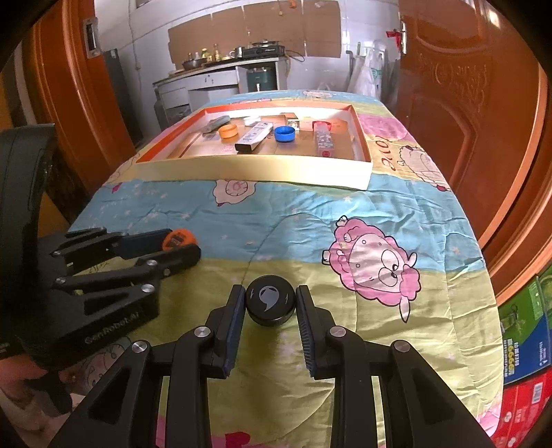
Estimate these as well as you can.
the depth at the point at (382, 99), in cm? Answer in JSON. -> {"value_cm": 118.3}
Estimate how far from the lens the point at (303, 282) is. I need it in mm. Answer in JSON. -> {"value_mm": 142}
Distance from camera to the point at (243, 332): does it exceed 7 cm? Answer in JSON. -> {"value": true}
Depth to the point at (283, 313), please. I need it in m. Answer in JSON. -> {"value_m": 0.111}
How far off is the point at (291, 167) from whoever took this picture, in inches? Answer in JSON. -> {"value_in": 7.9}
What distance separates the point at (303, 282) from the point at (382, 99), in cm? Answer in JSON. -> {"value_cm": 167.4}
